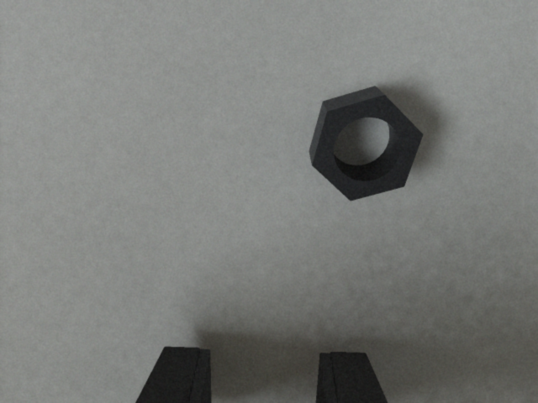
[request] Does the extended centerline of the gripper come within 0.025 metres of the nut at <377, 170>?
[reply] No
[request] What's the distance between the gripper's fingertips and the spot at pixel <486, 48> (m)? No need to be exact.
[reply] 0.08
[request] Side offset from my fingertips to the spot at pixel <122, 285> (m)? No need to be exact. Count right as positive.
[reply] -0.03
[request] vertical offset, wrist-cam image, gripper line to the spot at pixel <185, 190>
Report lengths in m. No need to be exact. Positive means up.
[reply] +0.04
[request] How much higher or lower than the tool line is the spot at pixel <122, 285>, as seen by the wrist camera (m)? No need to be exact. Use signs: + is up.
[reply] +0.02
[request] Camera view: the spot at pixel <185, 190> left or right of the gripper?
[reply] left
